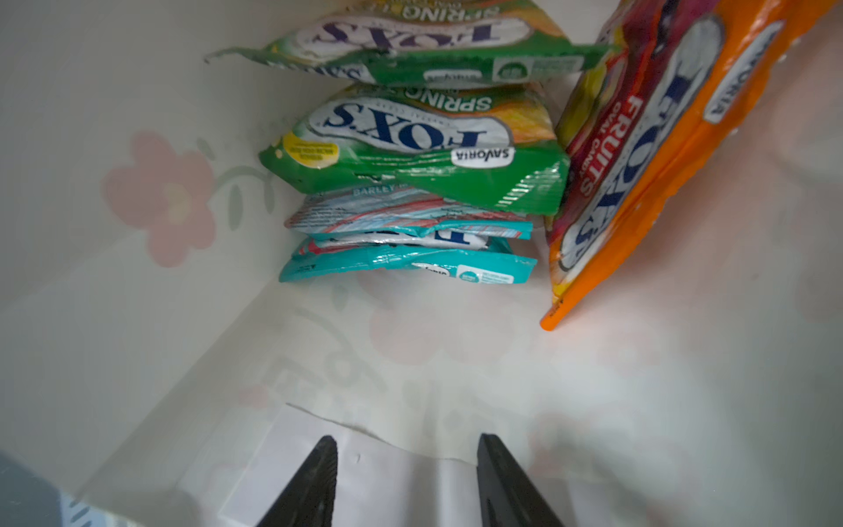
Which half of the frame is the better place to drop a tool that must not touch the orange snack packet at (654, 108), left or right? left
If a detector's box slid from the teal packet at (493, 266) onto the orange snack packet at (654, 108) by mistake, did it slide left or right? right
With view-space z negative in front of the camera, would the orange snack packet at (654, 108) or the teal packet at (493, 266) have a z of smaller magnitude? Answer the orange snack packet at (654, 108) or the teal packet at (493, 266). the orange snack packet
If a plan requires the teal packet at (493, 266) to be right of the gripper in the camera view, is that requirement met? yes
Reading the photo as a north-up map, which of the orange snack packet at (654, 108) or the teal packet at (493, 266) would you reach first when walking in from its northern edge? the orange snack packet
